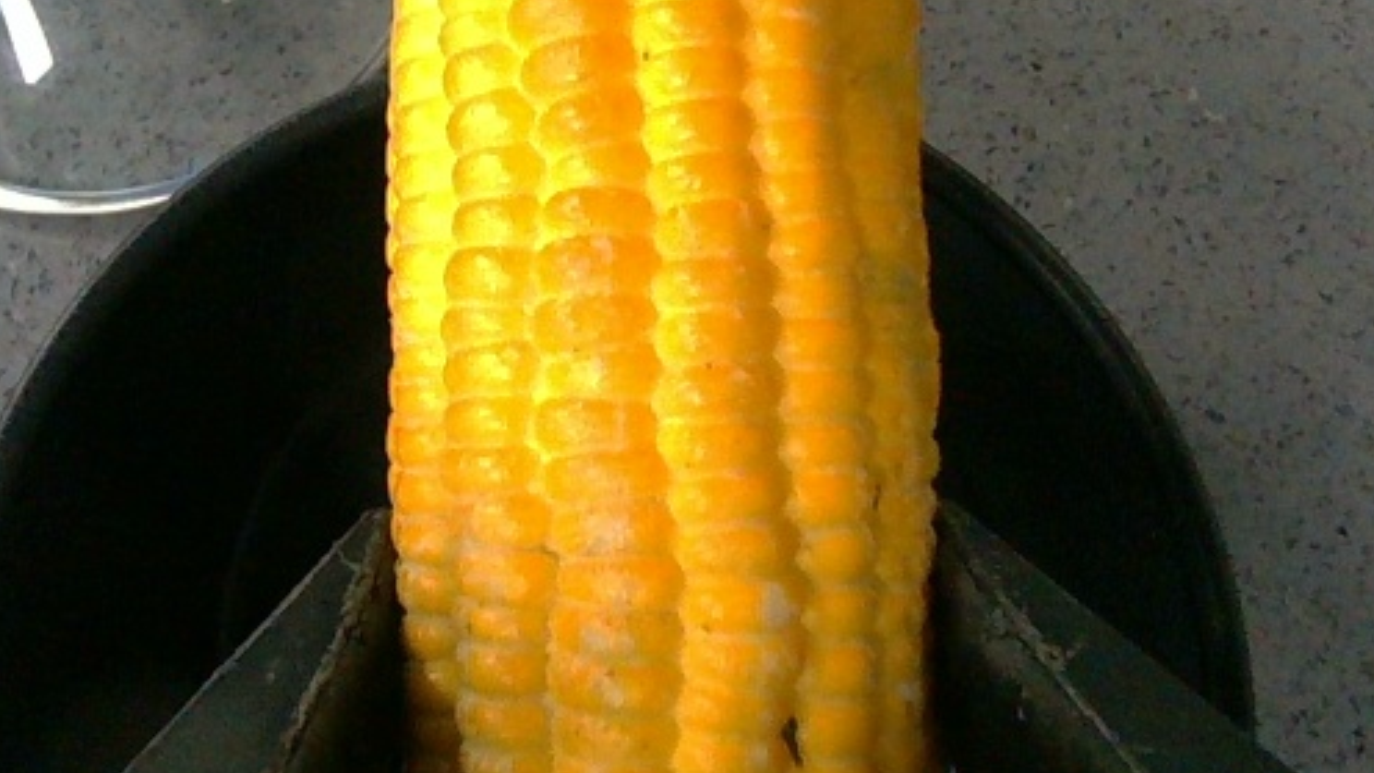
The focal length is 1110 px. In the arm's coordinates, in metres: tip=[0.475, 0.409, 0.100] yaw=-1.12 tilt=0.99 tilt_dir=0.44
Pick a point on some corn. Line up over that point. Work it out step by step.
Corn: pixel (652, 331)
Where the gripper would land: (654, 534)
Error right in the image ~ -0.002 m
Error up in the image ~ 0.009 m
Image right, in the arm's axes = (cos(yaw), sin(yaw)) = (cos(-1.12), sin(-1.12)) = (0.436, -0.900)
Image up, in the arm's axes = (-sin(yaw), cos(yaw)) = (0.900, 0.436)
Move = error right * image right + error up * image up = -0.002 * (0.436, -0.900) + 0.009 * (0.900, 0.436) = (0.007, 0.006) m
Target = tip + move = (0.475, 0.409) + (0.007, 0.006) = (0.482, 0.415) m
Distance to move = sqrt(0.007**2 + 0.006**2) = 0.009 m
Lined up before the move (within 0.02 m)? 0.009 < 0.02, so yes
